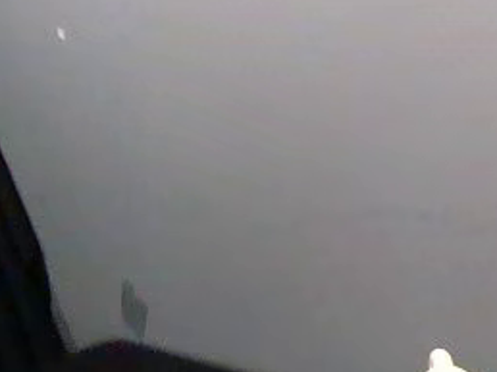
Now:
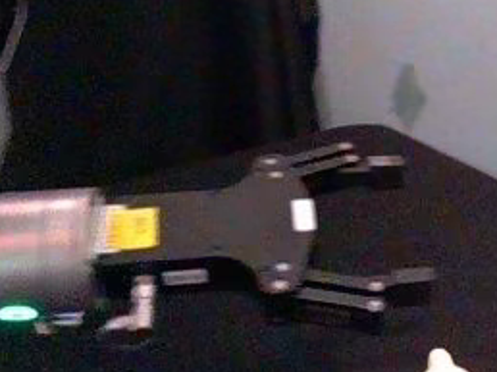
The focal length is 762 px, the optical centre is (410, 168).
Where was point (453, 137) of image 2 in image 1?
[178, 337]
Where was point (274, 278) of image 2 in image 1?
out of view
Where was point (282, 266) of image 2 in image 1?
out of view
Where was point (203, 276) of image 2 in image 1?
out of view
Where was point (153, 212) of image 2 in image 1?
out of view
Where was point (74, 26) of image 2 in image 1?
out of view
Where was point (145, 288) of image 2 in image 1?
out of view
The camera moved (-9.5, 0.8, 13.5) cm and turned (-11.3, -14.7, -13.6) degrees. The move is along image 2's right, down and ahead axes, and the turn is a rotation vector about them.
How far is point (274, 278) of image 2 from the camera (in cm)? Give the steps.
Same point in image 1: out of view, so can't triangulate
Depth ≈ 32.6 cm
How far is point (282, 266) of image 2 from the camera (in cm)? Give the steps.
Same point in image 1: out of view, so can't triangulate
Depth ≈ 33.0 cm
